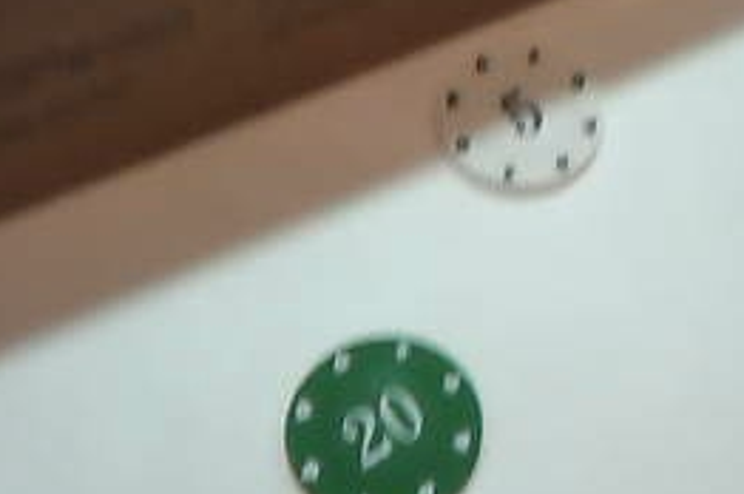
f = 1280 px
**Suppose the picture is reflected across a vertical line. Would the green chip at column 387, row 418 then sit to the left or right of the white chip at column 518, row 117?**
right

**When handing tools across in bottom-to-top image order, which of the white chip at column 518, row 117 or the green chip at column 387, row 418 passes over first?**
the green chip

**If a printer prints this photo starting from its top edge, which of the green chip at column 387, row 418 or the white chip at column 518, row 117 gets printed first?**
the white chip

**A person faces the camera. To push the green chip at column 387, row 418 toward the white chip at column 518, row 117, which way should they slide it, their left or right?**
left

